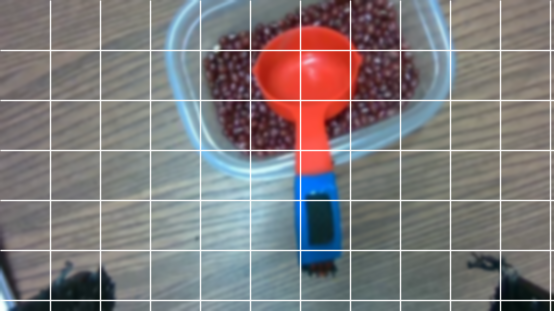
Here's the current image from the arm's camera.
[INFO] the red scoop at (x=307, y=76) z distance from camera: 10.3 inches
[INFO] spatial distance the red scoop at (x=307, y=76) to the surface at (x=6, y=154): 9.4 inches
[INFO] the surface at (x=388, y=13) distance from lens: 9.9 inches
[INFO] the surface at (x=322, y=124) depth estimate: 8.7 inches
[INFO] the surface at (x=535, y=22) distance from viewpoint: 11.0 inches
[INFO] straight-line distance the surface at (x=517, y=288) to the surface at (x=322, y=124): 5.8 inches
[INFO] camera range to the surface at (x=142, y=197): 12.0 inches
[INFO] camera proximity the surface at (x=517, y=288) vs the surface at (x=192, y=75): the surface at (x=517, y=288)
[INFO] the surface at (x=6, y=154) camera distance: 12.4 inches
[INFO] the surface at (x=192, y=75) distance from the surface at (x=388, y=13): 5.2 inches
